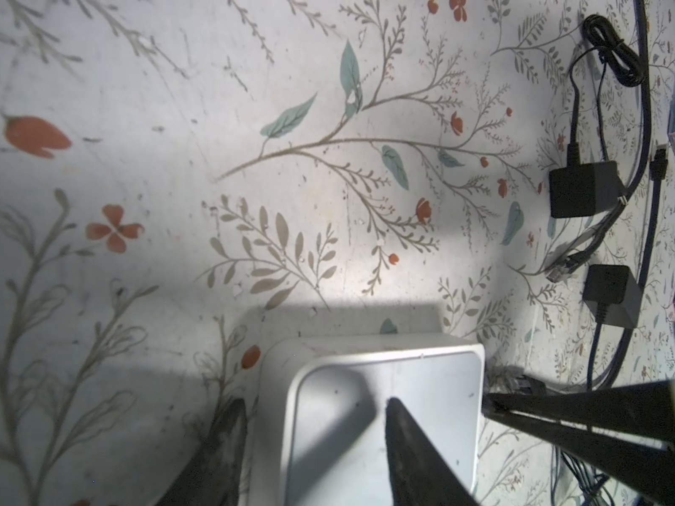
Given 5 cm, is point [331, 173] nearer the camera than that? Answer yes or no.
no
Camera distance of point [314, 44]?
around 11.0 cm
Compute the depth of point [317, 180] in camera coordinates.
around 11.2 cm
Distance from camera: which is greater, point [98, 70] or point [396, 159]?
point [396, 159]
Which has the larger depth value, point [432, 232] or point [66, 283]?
point [432, 232]
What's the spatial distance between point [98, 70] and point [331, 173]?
around 7.7 cm
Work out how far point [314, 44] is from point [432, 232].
around 9.7 cm
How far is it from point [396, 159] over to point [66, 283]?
around 12.9 cm
